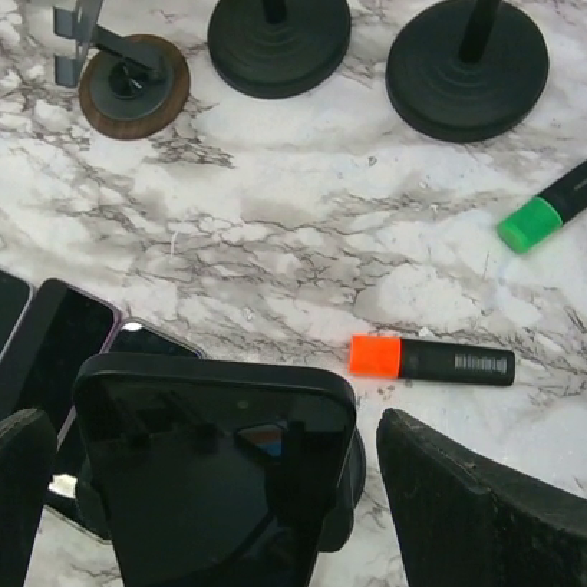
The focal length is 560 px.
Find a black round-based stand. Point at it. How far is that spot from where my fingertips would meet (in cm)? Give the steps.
Where the fingertips would meet: pixel (211, 422), depth ≈ 14.9 cm
Black round-based stand: pixel (467, 65), depth ≈ 39.6 cm
Ahead = object depth - fingertip depth = 39.6 - 14.9 = 24.7 cm
Right of the fingertips ≈ 17.1 cm
Down from the fingertips ≈ -22.1 cm
Total distance = √(ahead² + right² + down²) = √(24.7² + 17.1² + (-22.1)²) = 37.3 cm
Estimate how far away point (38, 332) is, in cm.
42.2
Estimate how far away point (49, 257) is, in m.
0.444
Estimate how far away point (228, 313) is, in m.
0.411
